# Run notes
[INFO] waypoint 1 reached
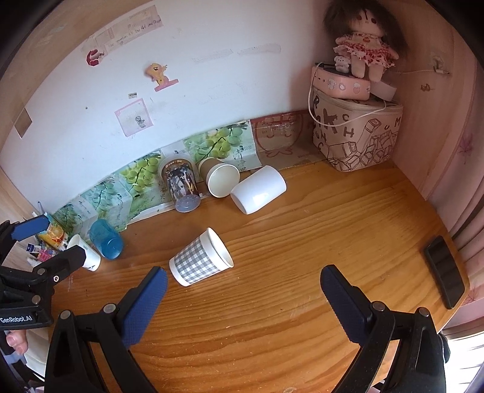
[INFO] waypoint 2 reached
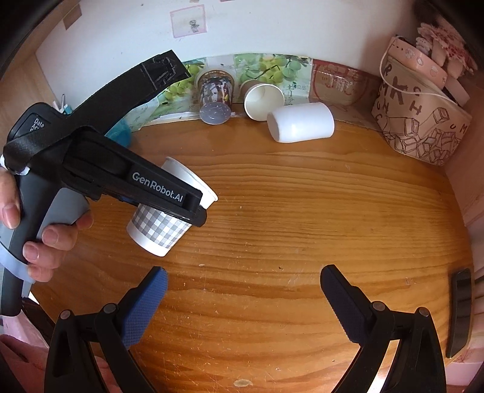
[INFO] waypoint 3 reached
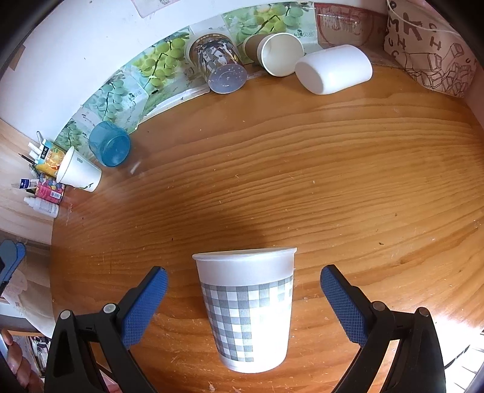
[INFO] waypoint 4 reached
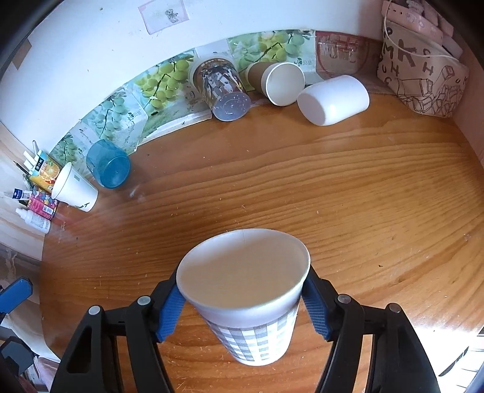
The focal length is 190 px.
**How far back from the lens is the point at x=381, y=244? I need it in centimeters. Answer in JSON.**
{"estimate_cm": 14.7}

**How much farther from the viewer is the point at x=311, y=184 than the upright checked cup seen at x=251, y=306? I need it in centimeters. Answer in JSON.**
{"estimate_cm": 11.8}

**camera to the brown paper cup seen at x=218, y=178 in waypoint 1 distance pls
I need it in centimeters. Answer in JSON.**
{"estimate_cm": 35.6}

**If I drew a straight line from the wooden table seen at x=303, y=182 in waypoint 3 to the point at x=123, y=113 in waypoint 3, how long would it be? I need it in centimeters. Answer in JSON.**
{"estimate_cm": 42.3}

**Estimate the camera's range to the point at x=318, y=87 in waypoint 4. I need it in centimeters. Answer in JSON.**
{"estimate_cm": 17.9}

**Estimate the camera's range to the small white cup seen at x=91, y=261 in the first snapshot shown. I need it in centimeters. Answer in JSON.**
{"estimate_cm": 32.3}

